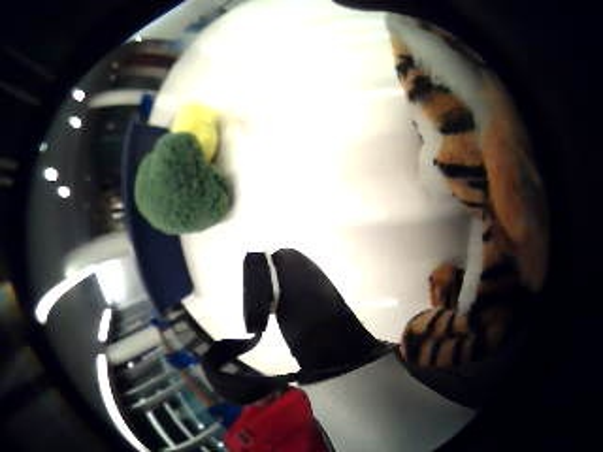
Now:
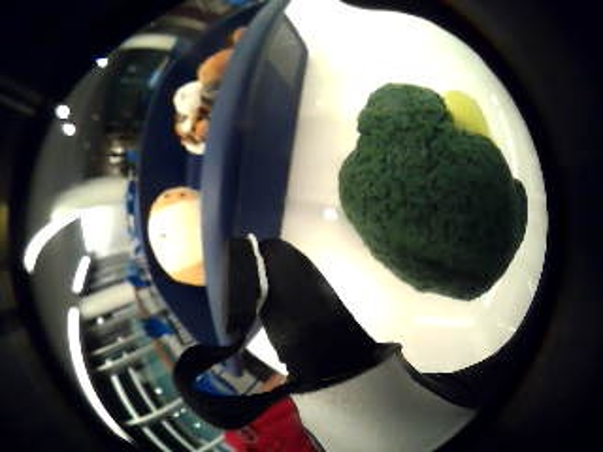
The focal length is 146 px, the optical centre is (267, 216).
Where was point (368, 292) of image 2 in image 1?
[207, 253]
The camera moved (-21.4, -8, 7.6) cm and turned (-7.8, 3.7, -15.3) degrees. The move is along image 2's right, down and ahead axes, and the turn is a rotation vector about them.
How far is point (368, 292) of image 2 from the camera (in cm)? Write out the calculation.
Match in image 1: (207, 253)
Lens distortion: too large to triangulate
Depth ≈ 12.3 cm
